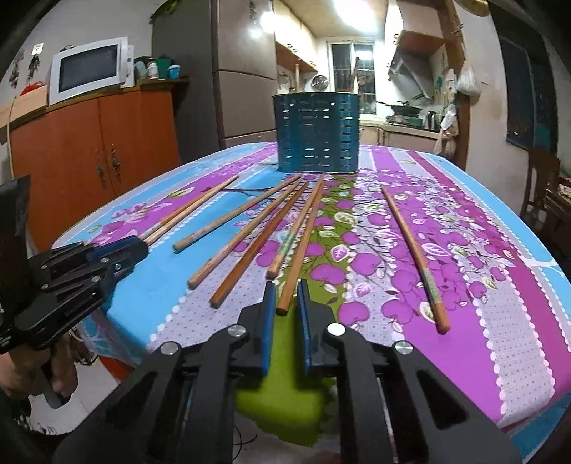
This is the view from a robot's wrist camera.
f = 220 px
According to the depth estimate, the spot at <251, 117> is 1.041 m from the camera.
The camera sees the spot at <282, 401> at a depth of 0.075 m.
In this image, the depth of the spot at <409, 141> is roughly 1.373 m.
